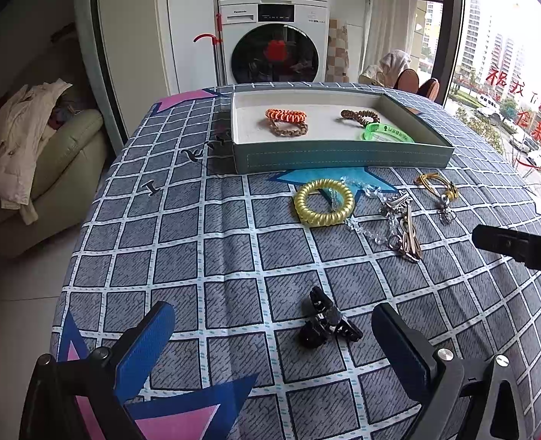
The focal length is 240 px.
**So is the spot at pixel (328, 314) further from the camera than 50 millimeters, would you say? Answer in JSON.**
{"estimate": true}

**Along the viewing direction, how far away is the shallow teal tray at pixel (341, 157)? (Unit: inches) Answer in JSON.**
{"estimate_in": 9}

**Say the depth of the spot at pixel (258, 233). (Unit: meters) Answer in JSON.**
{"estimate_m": 0.19}

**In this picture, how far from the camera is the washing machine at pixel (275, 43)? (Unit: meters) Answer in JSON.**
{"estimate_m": 1.02}

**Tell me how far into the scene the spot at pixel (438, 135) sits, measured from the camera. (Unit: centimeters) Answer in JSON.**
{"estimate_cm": 27}

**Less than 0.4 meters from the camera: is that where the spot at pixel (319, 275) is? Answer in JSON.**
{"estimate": true}

